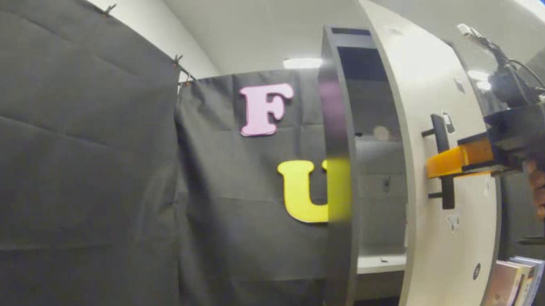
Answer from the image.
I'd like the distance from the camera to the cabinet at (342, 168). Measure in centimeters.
59.0 cm
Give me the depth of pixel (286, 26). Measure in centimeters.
269.6 cm
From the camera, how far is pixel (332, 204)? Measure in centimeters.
72.5 cm
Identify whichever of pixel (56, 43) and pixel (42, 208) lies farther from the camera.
Pixel (56, 43)
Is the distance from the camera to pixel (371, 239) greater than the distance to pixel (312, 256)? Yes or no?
No
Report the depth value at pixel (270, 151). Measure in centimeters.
127.6 cm
